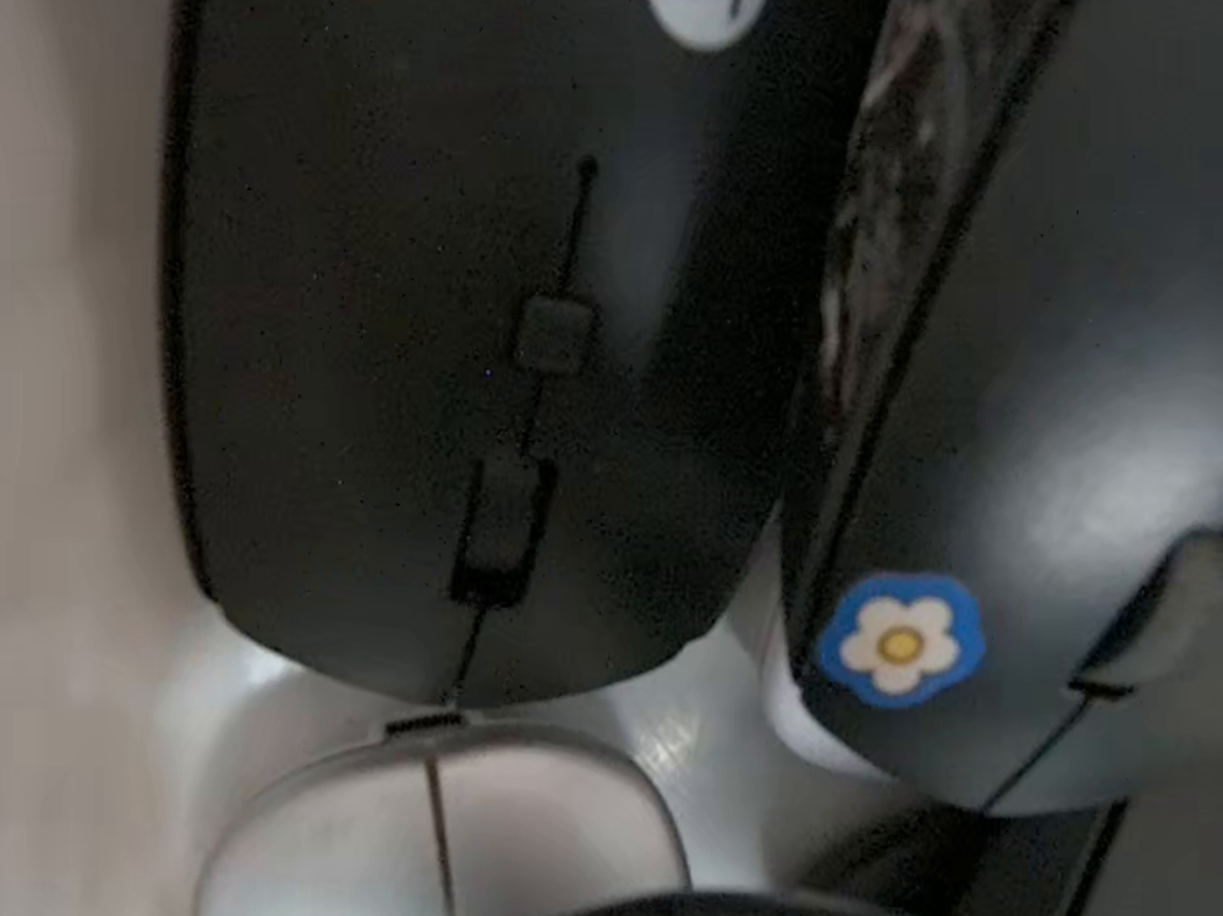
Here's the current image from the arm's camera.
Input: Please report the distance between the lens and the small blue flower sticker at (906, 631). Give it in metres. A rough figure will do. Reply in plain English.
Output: Estimated at 0.09 m.
